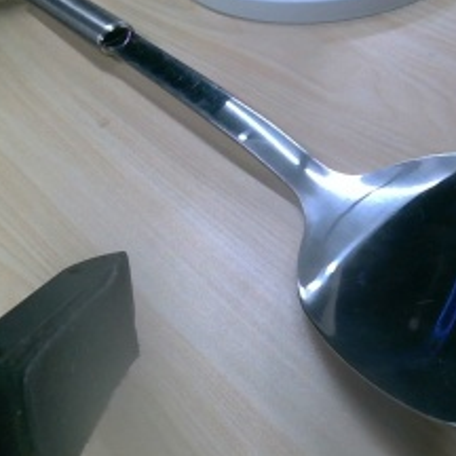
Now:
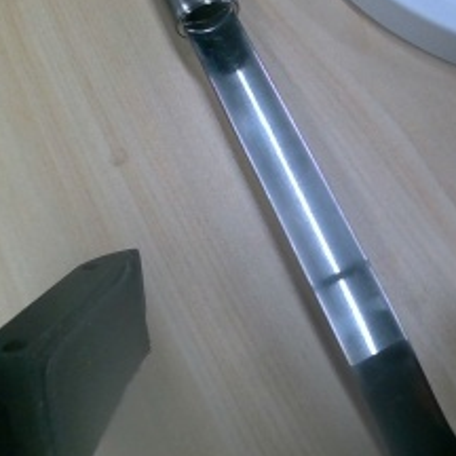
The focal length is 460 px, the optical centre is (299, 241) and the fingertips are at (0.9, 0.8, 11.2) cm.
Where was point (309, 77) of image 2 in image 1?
[210, 54]
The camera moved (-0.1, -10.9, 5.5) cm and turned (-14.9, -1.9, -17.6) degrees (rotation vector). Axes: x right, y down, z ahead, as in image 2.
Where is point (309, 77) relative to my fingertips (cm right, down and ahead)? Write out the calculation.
Match in image 1: (210, 54)
Lens distortion: small
Corrected for the turn = (210, 54) rotated by (14.9, 1.9, 17.6) degrees = (303, -123)
Shift in y = -123 - 77 = -200 px
Pixels from centre = -123 - 241 = -364 px
Depth = (focal length * move down - pixels from centre * move ahead) / shift = (460 * (-10.9) - (-364) * 5.5) / (-200) = (-5014 - (-2002)) / (-200) = -3012 / (-200) = 15.1 cm
Right of the camera = (x - centre x) * depth / focal length = (309 - 299) * 15.1 / 460 = 0.3 cm
Down from the camera = (y - centre y) * depth / focal length = (77 - 241) * 15.1 / 460 = -5.4 cm
Offset = (right, down, depth) - fingertips = (0.3, -5.4, 15.1) - (0.9, 0.8, 11.2) = (-0.6, -6.2, 3.9) cm
If I closed now, would that point be between the fingertips? no
